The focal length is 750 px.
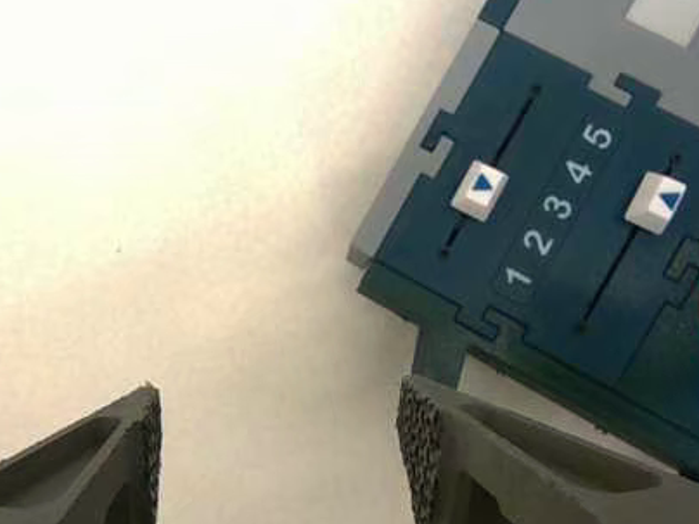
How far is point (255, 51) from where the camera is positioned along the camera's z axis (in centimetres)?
38.1

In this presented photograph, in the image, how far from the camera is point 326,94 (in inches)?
14.94

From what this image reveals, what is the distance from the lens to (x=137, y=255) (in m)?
0.372

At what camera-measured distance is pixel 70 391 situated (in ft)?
1.200

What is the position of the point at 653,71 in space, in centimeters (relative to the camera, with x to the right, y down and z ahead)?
(10.8, -6.9, 29.4)

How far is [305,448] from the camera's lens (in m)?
0.366

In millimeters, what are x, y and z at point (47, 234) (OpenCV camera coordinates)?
(-157, -15, 372)

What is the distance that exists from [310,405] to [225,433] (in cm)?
4.4

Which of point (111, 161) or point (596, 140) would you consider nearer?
point (596, 140)

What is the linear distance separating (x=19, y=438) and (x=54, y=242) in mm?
103

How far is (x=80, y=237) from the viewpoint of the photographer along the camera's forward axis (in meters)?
0.372

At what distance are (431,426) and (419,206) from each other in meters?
0.171

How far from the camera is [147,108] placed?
37.8 cm

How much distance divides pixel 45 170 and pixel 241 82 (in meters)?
0.112

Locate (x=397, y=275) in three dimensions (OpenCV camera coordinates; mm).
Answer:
(16, 5, 286)

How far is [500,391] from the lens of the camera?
0.350m

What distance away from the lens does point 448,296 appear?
28.5 centimetres

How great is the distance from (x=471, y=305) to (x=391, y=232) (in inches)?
1.55

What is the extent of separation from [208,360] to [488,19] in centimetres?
20.0

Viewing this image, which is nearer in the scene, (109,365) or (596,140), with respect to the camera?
(596,140)

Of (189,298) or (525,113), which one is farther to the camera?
(189,298)
